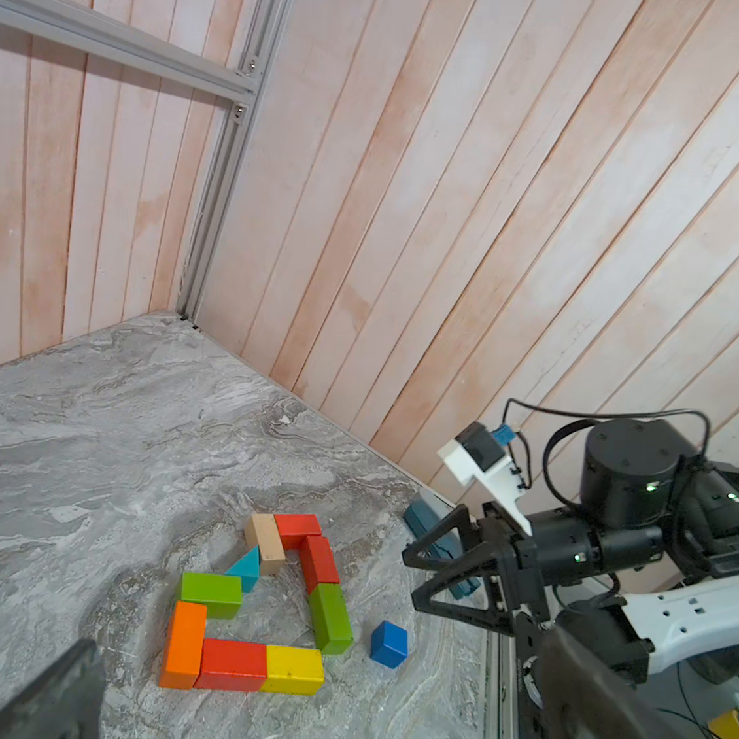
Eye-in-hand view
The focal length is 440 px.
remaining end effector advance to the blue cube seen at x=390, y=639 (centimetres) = 25.5
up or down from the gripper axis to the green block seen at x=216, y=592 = down
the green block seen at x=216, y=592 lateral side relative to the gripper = left
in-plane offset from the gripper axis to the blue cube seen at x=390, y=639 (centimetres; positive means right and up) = 7.7, -34.5
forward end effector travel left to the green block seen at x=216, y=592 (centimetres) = 24.1
